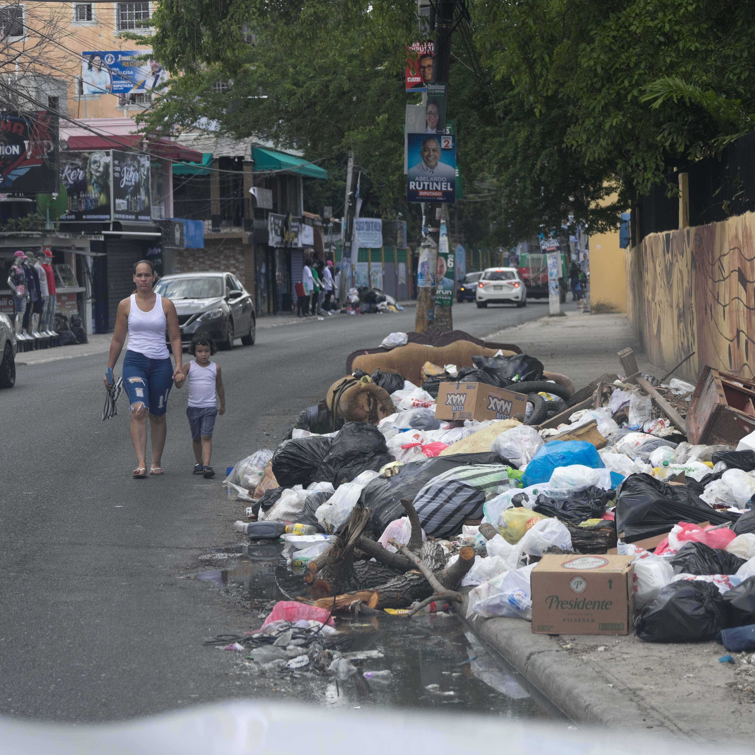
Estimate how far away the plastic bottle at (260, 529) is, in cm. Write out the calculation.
Edges: (235, 527), (285, 527)
True size ~ 33.3 cm
Size in the image = 285 - 235 = 50 px
Focal length ~ 2360 px
Depth = focal length * true size / size in the image = 2360 * 33.3 / 50 = 1571.8 cm
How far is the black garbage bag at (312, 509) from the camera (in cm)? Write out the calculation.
Edges: (317, 490), (317, 532)
True size ~ 28.9 cm
Size in the image = 532 - 490 = 42 px
Depth = focal length * true size / size in the image = 2360 * 28.9 / 42 = 1623.9 cm
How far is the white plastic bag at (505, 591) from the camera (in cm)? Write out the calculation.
Edges: (468, 594), (530, 593)
True size ~ 29.7 cm
Size in the image = sqrt((530 - 468)**2 + (594 - 593)**2) = 62 px
Depth = focal length * true size / size in the image = 2360 * 29.7 / 62 = 1130.5 cm
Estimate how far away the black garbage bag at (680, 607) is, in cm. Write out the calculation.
Edges: (635, 619), (726, 619)
True size ~ 38.7 cm
Size in the image = 726 - 635 = 91 px
Depth = focal length * true size / size in the image = 2360 * 38.7 / 91 = 1003.6 cm
